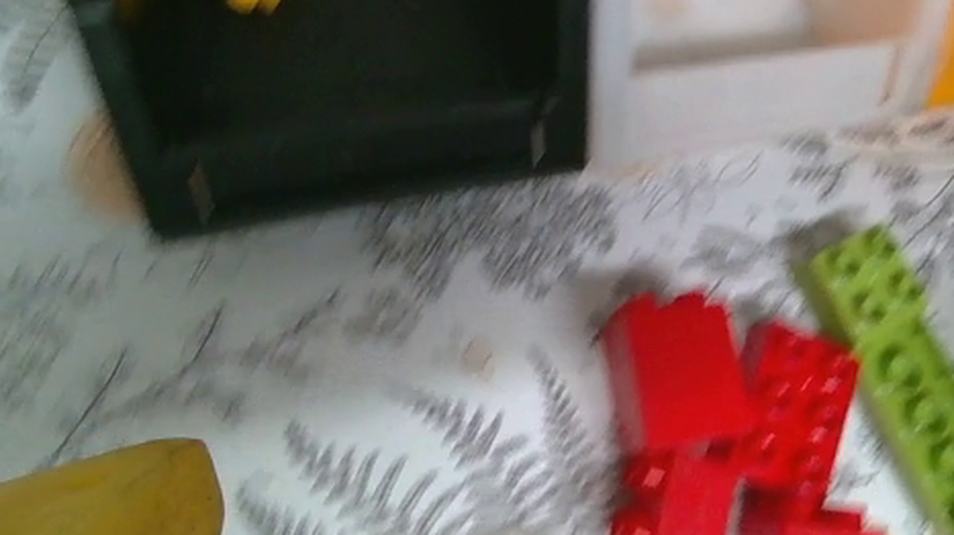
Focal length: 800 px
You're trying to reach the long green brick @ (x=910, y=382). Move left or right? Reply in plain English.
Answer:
To grasp the long green brick @ (x=910, y=382), the jaws have to slide right.
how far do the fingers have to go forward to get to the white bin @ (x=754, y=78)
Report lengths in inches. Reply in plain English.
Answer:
Measured along the approach axis, the fingertips are short of the white bin @ (x=754, y=78) by 6.6 in.
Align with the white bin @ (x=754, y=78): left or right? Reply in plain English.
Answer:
Aligning the TCP with the white bin @ (x=754, y=78) requires a shift to the right.
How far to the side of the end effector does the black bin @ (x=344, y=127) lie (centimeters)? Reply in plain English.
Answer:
The horizontal offset in the image from the tool tip to the black bin @ (x=344, y=127) is 6.9 cm to the left.
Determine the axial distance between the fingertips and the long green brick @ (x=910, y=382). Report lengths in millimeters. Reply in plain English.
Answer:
The approach depth from the fingertips to the long green brick @ (x=910, y=382) is about 136 mm.
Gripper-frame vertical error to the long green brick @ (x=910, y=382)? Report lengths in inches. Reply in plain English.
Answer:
For the arm to point straight at the long green brick @ (x=910, y=382), its up/down shift in the tool frame is 4.0 in down.
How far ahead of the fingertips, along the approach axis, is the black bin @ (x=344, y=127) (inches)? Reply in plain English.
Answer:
Along the tool axis, the black bin @ (x=344, y=127) sits beyond the tool tip by 4.9 in.
